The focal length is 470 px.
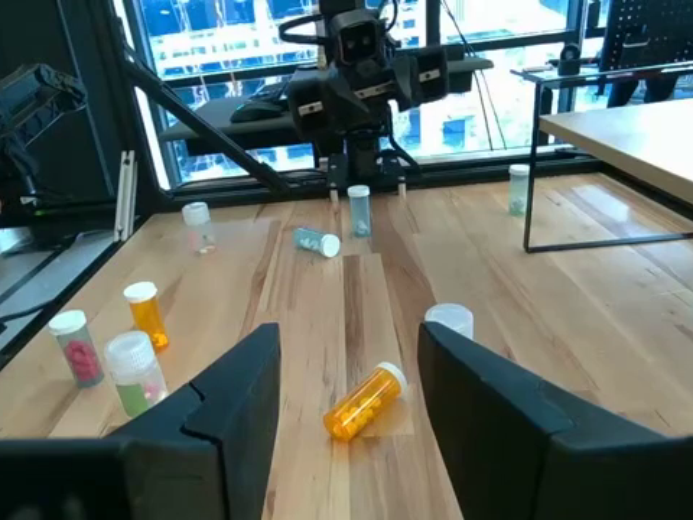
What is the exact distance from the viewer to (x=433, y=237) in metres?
0.589

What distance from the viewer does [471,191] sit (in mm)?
731

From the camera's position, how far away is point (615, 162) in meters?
0.349

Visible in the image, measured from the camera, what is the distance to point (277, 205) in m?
0.745

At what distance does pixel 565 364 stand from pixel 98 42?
28.42 inches

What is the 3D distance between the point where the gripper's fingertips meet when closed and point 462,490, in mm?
38

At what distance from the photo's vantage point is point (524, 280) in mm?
479

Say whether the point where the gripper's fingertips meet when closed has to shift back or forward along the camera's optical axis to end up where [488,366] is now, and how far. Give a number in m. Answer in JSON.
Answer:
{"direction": "back", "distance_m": 0.027}

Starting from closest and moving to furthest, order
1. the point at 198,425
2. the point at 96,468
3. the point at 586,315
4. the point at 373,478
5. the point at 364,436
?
the point at 96,468 < the point at 198,425 < the point at 373,478 < the point at 364,436 < the point at 586,315

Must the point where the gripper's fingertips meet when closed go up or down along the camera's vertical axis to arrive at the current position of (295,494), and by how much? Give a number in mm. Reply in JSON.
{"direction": "down", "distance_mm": 120}

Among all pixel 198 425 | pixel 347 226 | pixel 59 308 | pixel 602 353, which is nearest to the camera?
pixel 198 425

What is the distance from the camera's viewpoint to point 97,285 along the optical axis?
53.9 cm

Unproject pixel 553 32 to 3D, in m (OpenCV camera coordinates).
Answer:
(1.424, -1.572, 3.325)

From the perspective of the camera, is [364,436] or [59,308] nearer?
[364,436]

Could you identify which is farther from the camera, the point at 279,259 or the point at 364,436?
the point at 279,259

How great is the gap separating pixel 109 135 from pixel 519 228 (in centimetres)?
62.1

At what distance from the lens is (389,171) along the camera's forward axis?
29.39 inches

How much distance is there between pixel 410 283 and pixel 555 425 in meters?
0.429

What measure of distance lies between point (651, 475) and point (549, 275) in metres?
0.473

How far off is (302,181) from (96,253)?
33.6 centimetres

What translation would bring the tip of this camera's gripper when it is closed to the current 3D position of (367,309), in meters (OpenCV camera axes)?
(0.017, 0.029, 0.343)

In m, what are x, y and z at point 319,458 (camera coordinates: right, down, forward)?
(-0.017, 0.127, 0.296)

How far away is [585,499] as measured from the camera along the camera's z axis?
54 mm

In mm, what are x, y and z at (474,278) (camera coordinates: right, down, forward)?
(130, 19, 492)

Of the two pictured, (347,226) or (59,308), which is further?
(347,226)

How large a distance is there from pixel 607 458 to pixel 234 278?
1.663 feet

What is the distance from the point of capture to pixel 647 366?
35.6cm
